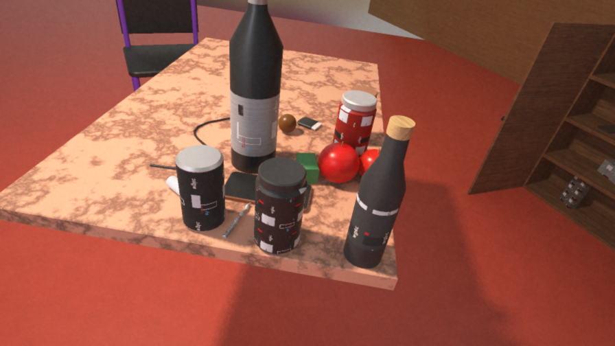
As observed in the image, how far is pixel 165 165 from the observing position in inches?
26.55

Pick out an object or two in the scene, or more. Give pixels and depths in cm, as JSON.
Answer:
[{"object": "bottle", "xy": [379, 198], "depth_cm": 44.9}, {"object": "plug", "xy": [309, 123], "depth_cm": 85.4}, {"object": "can", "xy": [201, 187], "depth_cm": 49.4}]

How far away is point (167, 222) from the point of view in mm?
557

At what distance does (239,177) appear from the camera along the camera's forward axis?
656mm

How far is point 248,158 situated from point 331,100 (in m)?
0.41

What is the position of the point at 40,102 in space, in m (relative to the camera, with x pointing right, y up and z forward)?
(-1.737, 0.458, 2.316)

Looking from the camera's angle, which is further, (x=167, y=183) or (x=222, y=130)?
(x=222, y=130)

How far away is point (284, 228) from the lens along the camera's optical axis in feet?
1.62

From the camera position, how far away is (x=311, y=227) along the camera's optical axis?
0.58 meters

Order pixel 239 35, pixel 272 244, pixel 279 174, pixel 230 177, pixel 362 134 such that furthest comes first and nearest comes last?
pixel 362 134, pixel 230 177, pixel 239 35, pixel 272 244, pixel 279 174

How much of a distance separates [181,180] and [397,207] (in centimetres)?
29.6

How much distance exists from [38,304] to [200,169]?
1179mm

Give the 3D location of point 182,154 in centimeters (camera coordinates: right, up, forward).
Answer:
(-17.5, 2.6, 49.9)

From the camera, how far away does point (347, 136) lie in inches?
27.53

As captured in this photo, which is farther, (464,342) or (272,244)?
(464,342)

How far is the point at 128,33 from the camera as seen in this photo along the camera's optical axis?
198.7 cm

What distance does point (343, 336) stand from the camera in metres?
1.26

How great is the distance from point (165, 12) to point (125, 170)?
5.601 feet
